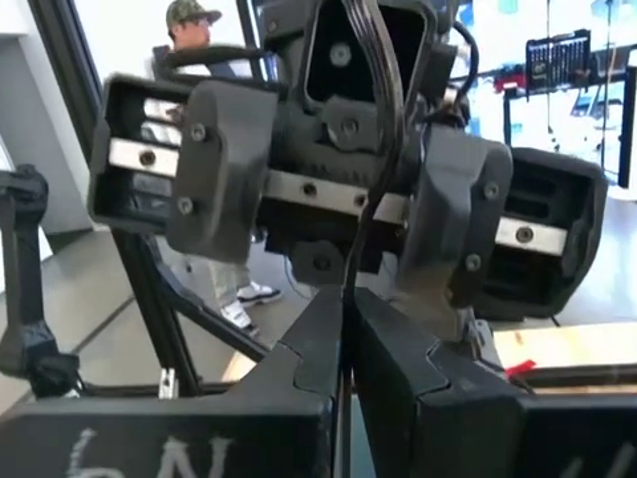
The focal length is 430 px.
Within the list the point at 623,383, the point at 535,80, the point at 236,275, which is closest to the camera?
the point at 623,383

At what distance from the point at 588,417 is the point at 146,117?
16.7cm

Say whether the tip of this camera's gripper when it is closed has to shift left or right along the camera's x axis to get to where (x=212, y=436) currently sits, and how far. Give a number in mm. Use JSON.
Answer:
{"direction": "left", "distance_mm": 17}

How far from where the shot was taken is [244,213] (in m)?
0.136

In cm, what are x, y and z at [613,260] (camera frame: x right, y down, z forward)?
(165.0, 12.2, 242.3)

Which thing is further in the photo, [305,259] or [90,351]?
[90,351]

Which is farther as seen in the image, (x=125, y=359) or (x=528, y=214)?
(x=125, y=359)

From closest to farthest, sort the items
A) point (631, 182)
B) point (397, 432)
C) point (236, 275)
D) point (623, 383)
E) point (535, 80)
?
point (397, 432), point (623, 383), point (236, 275), point (631, 182), point (535, 80)

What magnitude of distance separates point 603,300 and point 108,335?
2719 mm

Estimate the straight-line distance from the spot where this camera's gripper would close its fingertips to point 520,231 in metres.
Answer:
0.085

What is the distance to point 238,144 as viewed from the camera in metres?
0.132

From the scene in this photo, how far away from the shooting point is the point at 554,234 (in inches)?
6.26

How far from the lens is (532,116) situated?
11.947 feet

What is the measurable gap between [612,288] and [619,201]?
4.272ft

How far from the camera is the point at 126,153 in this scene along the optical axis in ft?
0.517

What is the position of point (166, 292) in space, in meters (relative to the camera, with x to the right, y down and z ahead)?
(-0.193, 0.068, 0.545)

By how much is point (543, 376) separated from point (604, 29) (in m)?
3.757

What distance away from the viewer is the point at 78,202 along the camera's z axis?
14.322ft

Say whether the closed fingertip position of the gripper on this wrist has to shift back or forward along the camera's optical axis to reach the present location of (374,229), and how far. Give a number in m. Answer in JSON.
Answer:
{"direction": "forward", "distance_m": 0.050}

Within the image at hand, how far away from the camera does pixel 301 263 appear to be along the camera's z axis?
166mm

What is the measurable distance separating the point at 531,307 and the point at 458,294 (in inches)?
1.31

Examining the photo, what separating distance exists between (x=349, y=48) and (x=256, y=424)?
15.6 cm

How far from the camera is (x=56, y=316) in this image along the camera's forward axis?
9.800 ft

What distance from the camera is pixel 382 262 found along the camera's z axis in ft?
0.547

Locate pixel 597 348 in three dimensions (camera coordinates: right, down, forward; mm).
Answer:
(407, 160, 632)

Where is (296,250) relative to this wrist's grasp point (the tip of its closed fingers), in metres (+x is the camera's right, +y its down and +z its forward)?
(-0.017, -0.013, 0.056)

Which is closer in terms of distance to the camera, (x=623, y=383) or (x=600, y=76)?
(x=623, y=383)
